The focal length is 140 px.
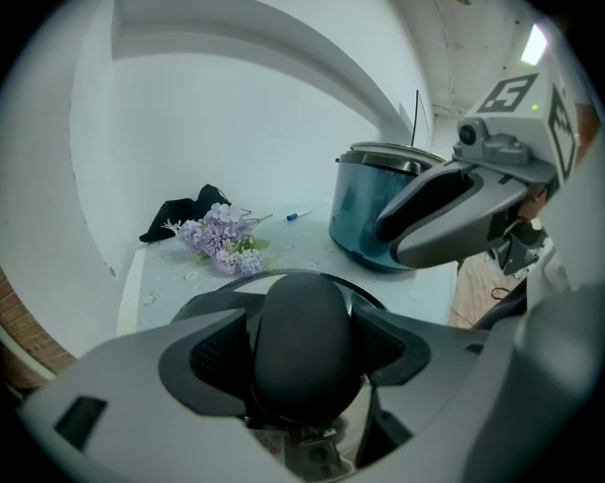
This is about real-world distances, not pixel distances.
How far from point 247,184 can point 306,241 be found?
14.31 inches

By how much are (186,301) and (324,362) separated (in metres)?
0.206

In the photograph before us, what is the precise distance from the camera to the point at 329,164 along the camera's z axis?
0.782 m

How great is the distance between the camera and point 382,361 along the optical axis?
0.057 metres

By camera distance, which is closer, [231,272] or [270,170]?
[231,272]

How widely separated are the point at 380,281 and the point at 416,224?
0.188m

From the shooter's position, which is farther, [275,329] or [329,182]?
[329,182]

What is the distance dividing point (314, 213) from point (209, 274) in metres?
0.412

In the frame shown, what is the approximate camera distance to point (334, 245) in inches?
13.17

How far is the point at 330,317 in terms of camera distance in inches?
3.48

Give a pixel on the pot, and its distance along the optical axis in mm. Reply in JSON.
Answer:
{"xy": [362, 219], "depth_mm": 225}

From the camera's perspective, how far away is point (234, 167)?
46.3 centimetres

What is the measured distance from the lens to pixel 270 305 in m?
0.093

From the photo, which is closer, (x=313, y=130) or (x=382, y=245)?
(x=382, y=245)

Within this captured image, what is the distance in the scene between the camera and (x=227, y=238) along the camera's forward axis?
0.743 feet

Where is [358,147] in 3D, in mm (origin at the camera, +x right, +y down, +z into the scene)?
(101, -167, 222)

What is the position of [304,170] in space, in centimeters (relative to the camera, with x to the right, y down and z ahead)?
(1.3, -35.7, 68.6)

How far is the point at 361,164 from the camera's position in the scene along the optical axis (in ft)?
0.640
